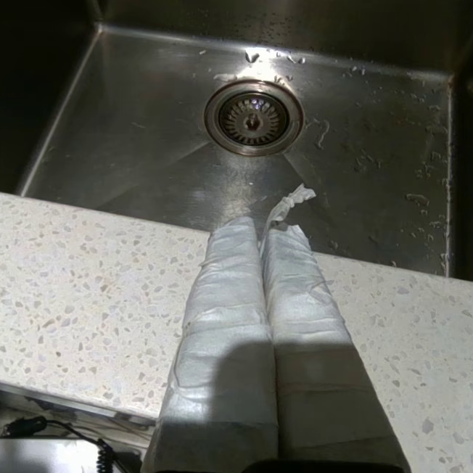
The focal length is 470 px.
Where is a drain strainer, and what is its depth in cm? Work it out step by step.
Position in the image: (253, 117)
Edges: (205, 122), (300, 114)
Span in the image = √((300 − 205)² + (122 − 114)²) = 95 px
Physical span ≈ 11.4 cm
Depth = focal length × physical span / span in the image = 470 × 11.4 / 95 = 56.4 cm
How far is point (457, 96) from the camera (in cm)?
53.7
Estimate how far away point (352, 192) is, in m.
0.511
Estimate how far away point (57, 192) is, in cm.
53.0
